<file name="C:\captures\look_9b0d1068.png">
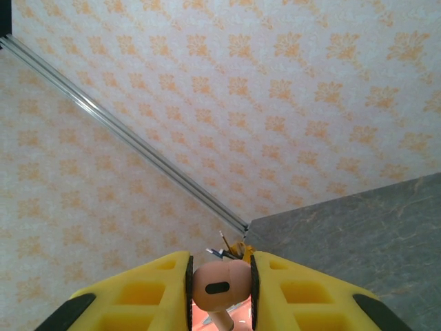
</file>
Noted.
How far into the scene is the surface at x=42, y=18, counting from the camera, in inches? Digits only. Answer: 26.5
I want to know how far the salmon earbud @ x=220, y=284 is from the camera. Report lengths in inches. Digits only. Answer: 3.3
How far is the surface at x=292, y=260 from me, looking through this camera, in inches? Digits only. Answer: 27.9
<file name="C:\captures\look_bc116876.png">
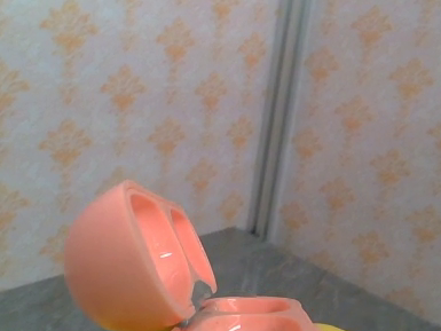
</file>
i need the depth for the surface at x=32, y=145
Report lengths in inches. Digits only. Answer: 19.0
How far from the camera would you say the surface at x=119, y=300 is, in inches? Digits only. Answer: 2.4
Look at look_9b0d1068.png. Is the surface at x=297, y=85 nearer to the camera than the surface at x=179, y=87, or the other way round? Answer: surface at x=297, y=85
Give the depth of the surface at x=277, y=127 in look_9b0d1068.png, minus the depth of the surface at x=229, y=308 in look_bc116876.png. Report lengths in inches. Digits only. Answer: 22.0
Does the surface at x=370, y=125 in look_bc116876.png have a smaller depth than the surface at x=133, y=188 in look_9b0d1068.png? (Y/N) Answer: Y
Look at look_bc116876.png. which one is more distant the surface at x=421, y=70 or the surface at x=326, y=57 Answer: surface at x=326, y=57
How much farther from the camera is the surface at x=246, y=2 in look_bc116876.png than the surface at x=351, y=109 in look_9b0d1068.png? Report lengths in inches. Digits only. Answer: 4.1
